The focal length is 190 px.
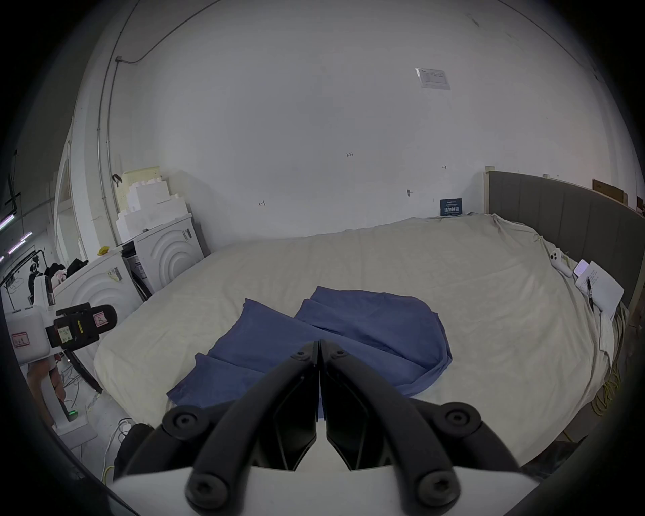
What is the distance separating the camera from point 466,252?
60.5 centimetres

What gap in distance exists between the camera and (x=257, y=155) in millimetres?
1120

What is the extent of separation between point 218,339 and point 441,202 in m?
1.394

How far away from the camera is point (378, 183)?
3.642 feet

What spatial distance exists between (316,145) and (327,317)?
104.1 cm

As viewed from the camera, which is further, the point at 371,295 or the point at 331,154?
the point at 331,154

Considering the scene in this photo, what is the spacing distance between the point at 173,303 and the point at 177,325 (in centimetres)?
20.8

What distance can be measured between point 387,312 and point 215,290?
0.663 meters

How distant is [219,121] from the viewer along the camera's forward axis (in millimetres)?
1023

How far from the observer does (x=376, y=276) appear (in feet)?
1.995

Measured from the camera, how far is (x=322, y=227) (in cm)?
127.4

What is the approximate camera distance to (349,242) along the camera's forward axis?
3.095ft

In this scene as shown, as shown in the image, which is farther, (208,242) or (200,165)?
(208,242)

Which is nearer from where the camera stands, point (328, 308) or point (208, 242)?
point (328, 308)

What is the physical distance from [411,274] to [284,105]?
4.013ft

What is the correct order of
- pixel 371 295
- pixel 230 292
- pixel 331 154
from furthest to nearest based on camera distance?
1. pixel 331 154
2. pixel 230 292
3. pixel 371 295

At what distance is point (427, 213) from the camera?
1.136 meters

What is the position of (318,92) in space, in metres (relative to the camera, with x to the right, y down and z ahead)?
(-0.025, -1.040, 0.903)

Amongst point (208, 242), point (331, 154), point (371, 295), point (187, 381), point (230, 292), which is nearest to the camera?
point (187, 381)

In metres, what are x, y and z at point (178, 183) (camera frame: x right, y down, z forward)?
(-1.238, -0.644, 1.257)

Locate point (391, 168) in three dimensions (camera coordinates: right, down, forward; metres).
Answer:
(0.427, -0.561, 1.059)

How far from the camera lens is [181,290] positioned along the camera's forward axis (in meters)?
0.761

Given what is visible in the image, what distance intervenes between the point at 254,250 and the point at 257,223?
30.3 cm
